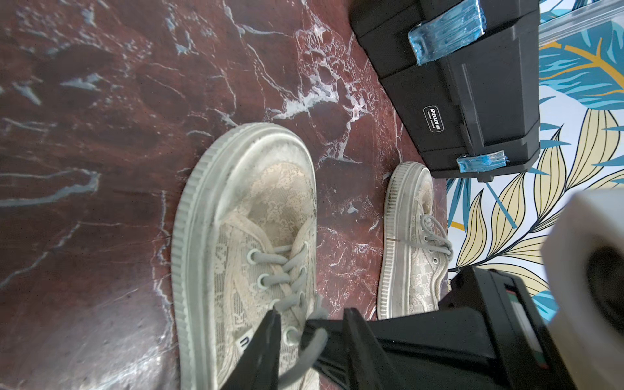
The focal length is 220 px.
Counting only the direction the gripper points, the black toolbox seen at (455,84) is ahead of the jaw tips by 27.4 centimeters.
Lining the jaws up with the black toolbox seen at (455,84) requires a translation of 20.2 centimeters right and 7.9 centimeters up.
